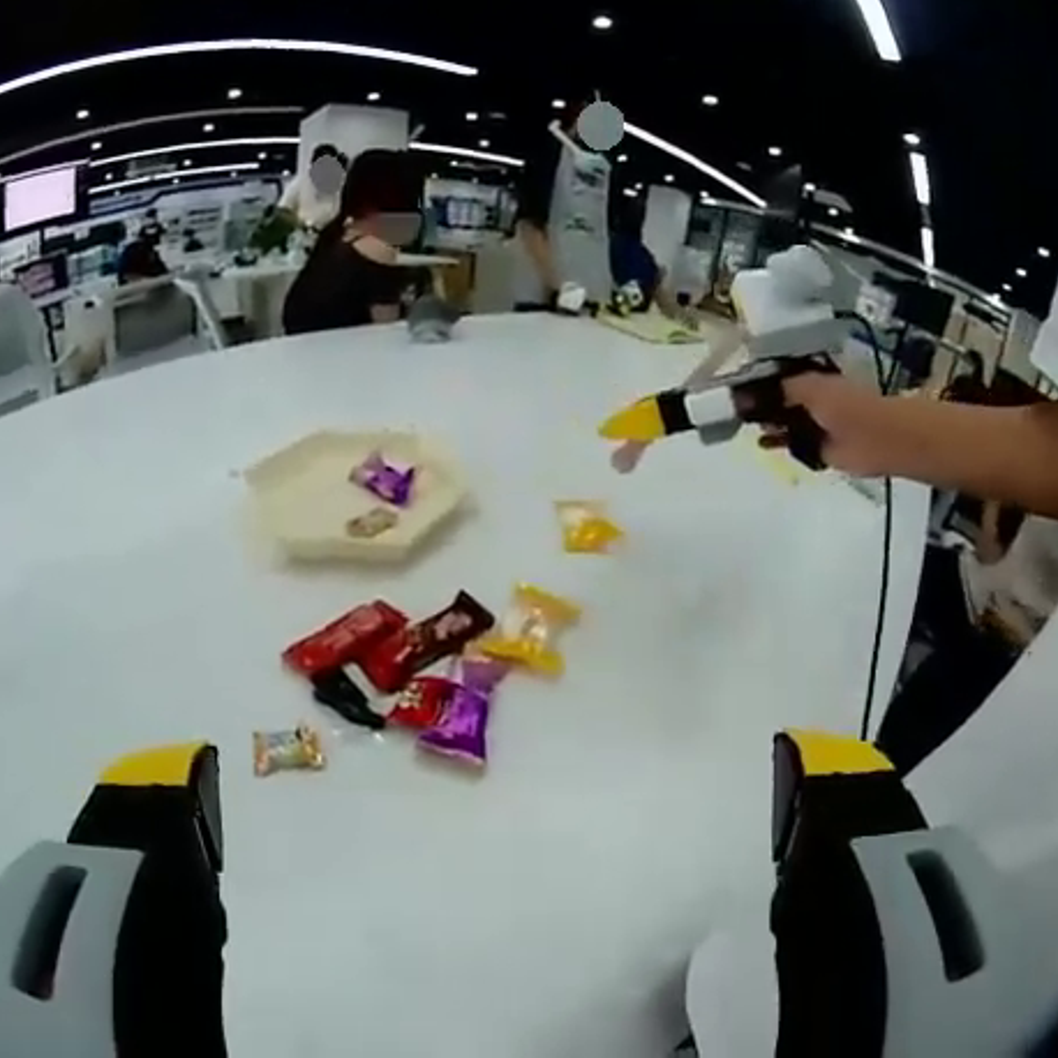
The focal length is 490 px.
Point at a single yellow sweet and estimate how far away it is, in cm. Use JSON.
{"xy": [585, 527], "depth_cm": 42.8}
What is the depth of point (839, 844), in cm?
4.9
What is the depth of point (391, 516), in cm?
42.6
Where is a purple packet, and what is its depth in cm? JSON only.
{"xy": [463, 717], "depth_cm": 26.0}
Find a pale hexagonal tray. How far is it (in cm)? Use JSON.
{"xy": [326, 500], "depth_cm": 44.9}
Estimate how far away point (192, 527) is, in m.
0.399
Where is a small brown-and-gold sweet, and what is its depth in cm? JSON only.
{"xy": [370, 520], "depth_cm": 41.4}
